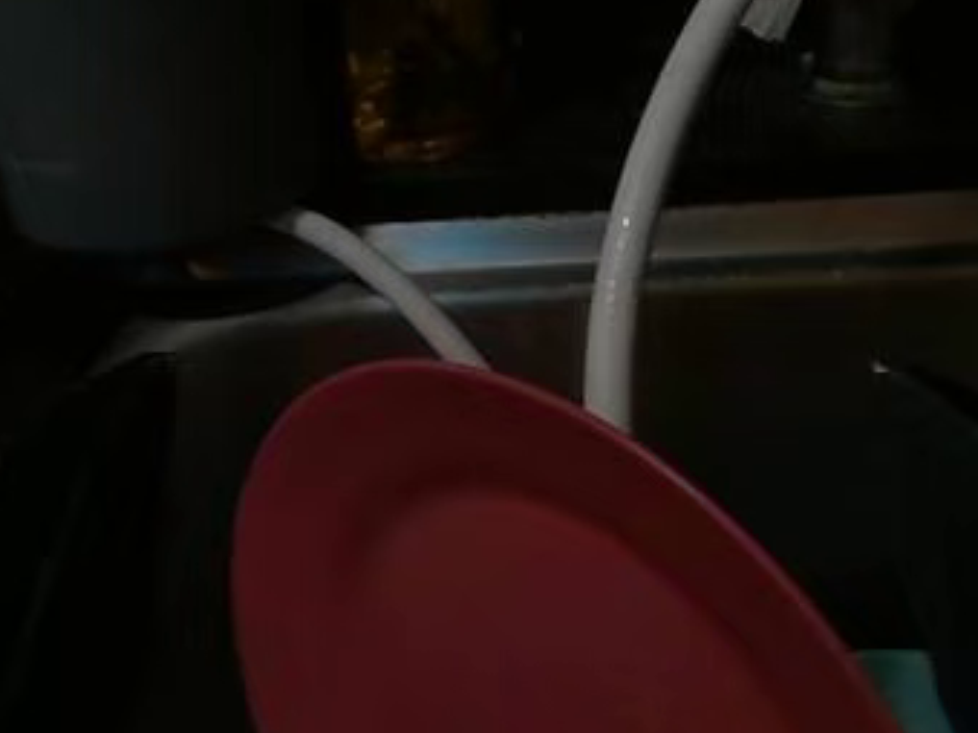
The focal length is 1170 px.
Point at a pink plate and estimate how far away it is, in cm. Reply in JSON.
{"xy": [549, 702], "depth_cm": 25.7}
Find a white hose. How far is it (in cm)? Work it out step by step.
Position in the image: (318, 232)
Edges: (290, 211), (483, 361)
Size in the image = sqrt((483 - 290)**2 + (361 - 211)**2) = 244 px
Actual size ~ 8.0 cm
Distance from the camera = focal length * actual size / size in the image = 1170 * 8.0 / 244 = 38.4 cm
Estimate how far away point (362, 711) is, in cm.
30.1
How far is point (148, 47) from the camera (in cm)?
34.3
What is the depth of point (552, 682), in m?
0.254
